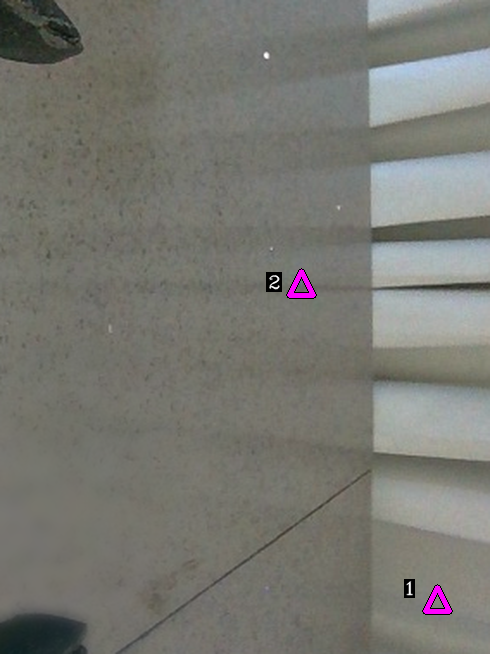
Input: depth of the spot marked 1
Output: Approx. 74.8 centimeters.
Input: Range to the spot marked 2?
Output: Approx. 56.9 centimeters.
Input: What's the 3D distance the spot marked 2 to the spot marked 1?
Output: Approx. 39.7 centimeters.
